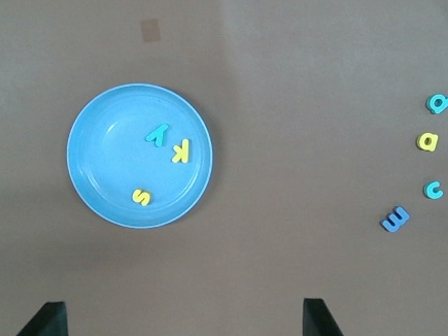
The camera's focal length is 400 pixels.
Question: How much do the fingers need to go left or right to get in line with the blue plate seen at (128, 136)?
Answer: 4.2 in left

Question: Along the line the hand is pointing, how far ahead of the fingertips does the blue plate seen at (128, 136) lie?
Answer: 15.7 in

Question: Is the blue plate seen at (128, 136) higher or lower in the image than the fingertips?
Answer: higher

